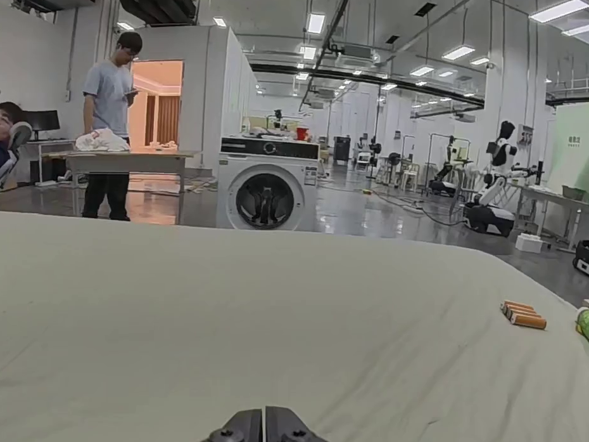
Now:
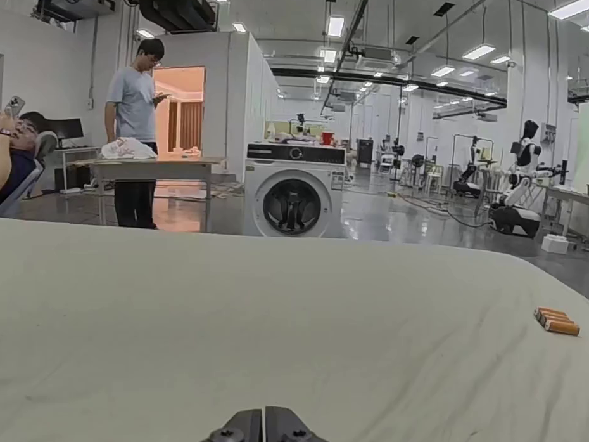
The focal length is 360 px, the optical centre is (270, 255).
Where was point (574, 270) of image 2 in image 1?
[547, 269]
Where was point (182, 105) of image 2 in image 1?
[159, 99]
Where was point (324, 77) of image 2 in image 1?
[303, 73]
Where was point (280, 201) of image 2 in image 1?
[254, 196]
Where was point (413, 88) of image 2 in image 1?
[392, 87]
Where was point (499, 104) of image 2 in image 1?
[477, 105]
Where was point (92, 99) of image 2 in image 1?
[69, 91]
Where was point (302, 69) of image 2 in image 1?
[281, 65]
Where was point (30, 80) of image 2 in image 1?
[7, 70]
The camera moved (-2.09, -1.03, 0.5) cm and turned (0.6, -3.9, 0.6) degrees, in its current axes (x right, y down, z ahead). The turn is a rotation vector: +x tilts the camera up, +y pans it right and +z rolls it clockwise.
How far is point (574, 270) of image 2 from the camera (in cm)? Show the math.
Match in image 1: (547, 269)
Lens distortion: too large to triangulate
Estimated depth ≈ 279.0 cm
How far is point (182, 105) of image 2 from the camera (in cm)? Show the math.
Match in image 1: (159, 99)
Lens distortion: too large to triangulate
Estimated depth ≈ 711.1 cm
